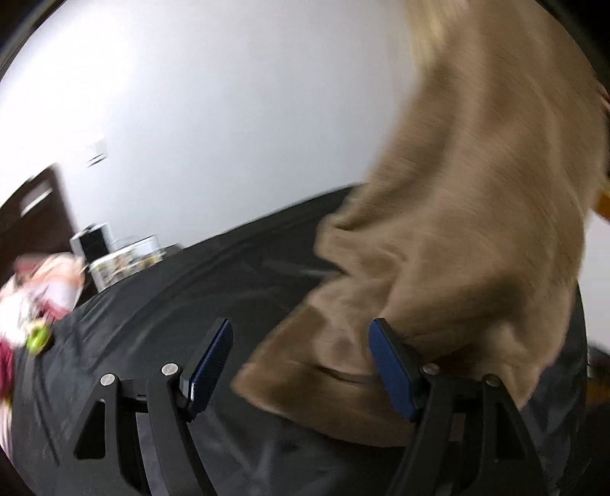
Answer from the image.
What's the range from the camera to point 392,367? 7.8 cm
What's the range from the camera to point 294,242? 42.2 cm
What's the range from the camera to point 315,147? 102.5 cm
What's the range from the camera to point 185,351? 23.3 cm
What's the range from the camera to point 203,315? 28.6 cm
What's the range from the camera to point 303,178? 107.8 cm
